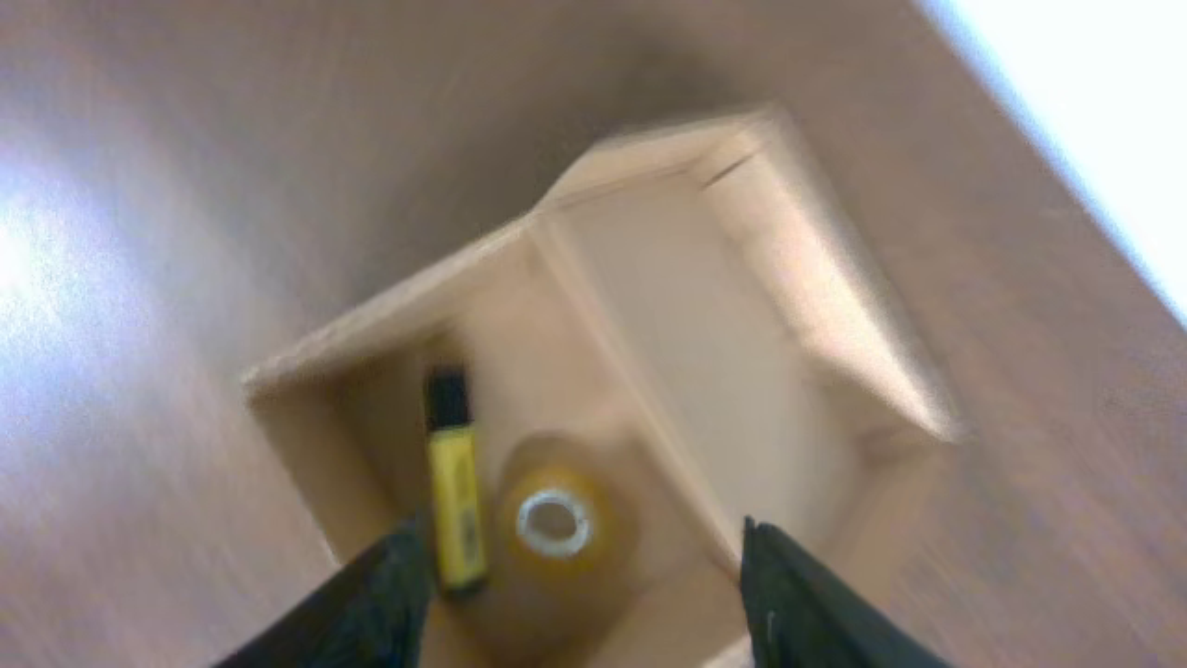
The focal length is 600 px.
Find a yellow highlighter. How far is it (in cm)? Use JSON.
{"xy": [447, 399], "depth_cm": 30.7}
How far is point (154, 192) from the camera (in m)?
0.31
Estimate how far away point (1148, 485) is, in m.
0.34
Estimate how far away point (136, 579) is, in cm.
30.2
